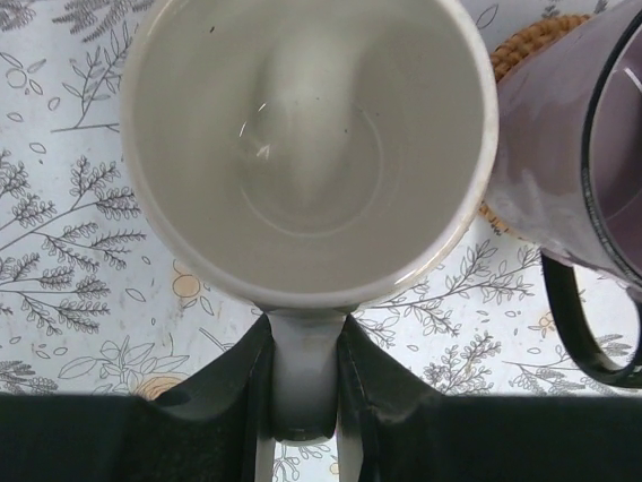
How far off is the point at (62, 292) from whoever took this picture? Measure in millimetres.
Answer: I'd say 200 millimetres.
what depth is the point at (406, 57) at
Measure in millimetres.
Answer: 116 millimetres, roughly.
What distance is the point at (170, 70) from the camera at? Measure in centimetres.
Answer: I'd say 11.0 centimetres.
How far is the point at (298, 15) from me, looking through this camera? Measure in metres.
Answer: Its depth is about 0.120 metres.
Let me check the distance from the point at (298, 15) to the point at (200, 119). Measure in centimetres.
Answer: That's roughly 3.9 centimetres.
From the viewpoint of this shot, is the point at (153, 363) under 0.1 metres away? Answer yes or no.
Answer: no
